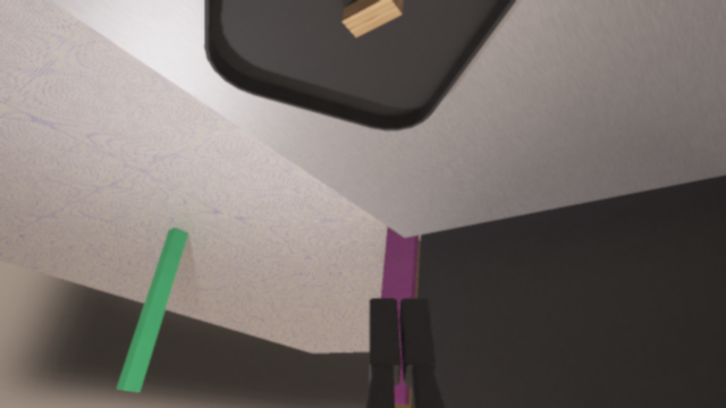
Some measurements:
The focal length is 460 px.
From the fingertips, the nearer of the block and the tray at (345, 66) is the block.
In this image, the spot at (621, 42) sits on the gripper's right.
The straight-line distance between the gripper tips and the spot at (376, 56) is 34.2 cm.
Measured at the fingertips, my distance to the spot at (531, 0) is 32.5 cm.
